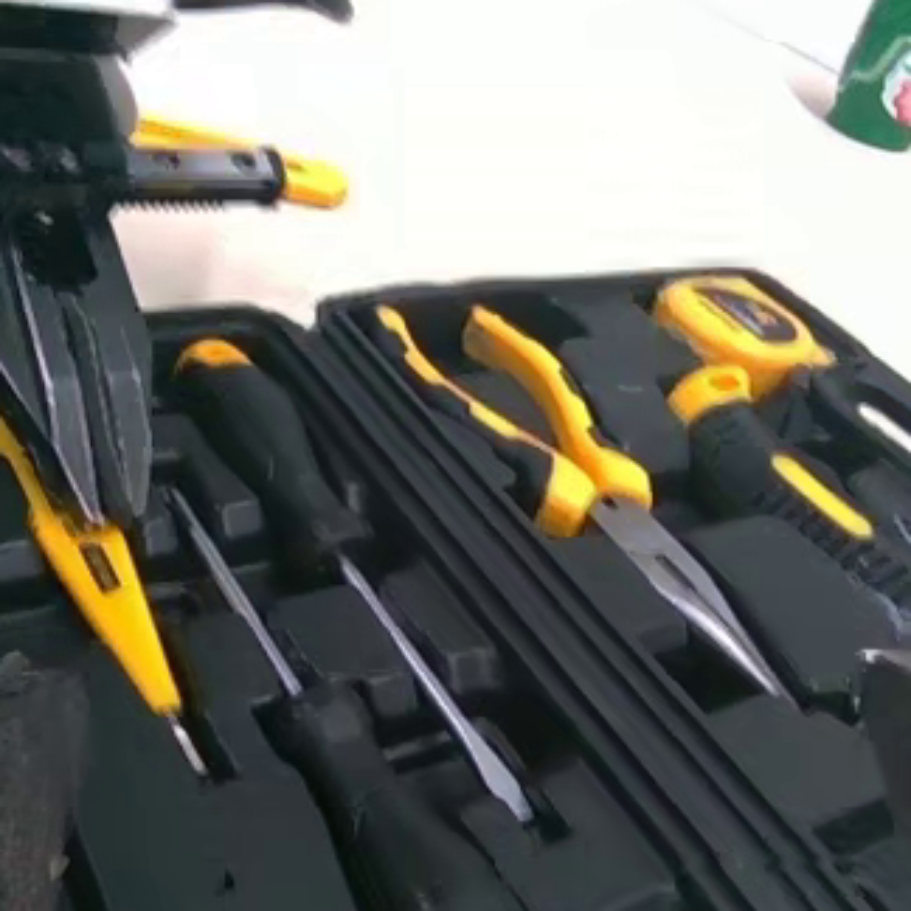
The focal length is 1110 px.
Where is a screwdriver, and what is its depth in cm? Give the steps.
Location: (88, 555)
Endpoints: (69, 592), (129, 556)
Size in the image = √((129 − 69)² + (592 − 556)²) = 70 px
True size ≈ 1.5 cm
Depth = focal length × true size / size in the image = 1110 × 1.5 / 70 = 23.8 cm
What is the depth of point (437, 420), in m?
0.283
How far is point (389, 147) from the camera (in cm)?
49.4
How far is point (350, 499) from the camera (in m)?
0.268
